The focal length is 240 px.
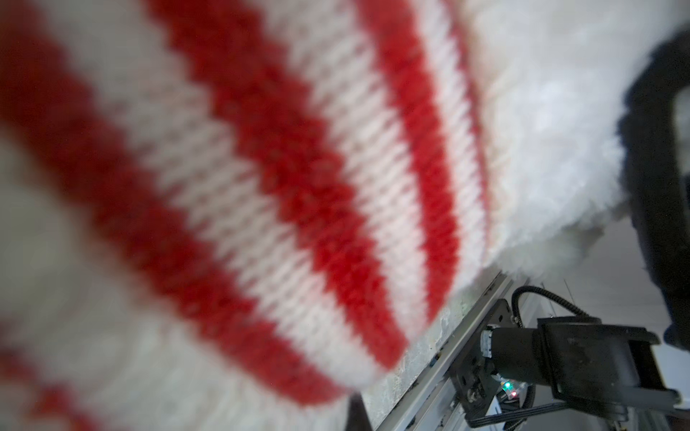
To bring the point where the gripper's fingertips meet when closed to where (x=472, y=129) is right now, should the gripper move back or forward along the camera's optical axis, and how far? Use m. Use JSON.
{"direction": "back", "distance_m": 0.048}

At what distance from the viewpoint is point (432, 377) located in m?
0.284

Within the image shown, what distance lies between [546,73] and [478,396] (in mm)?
368

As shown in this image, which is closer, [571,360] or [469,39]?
[469,39]

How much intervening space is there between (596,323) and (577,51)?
1.108 ft

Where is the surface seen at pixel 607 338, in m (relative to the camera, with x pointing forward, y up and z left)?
(0.238, -0.100, -0.273)

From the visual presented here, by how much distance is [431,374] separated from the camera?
0.285 meters

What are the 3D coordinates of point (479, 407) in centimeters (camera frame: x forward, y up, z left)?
(29.7, -20.6, -18.3)

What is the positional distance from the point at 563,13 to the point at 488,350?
1.263ft

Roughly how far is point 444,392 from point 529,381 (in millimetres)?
111

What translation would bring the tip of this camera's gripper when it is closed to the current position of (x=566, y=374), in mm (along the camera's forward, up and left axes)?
(163, -94, -252)

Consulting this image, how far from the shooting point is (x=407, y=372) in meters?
0.267

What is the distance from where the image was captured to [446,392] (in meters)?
0.289

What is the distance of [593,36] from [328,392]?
89 mm

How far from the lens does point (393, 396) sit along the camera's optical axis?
248 mm

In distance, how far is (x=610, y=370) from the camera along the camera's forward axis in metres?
0.231

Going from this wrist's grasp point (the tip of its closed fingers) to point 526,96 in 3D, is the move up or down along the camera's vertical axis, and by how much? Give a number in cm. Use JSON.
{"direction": "up", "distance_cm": 7.5}

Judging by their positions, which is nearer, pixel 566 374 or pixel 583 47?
pixel 583 47

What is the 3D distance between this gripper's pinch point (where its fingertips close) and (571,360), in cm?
31.4

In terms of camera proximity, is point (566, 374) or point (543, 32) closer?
point (543, 32)

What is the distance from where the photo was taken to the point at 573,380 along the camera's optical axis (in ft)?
0.826

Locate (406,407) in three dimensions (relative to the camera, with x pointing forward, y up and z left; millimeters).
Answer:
(252, -174, -78)

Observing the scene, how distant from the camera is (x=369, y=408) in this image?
0.749 ft

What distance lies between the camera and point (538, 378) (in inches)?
11.23
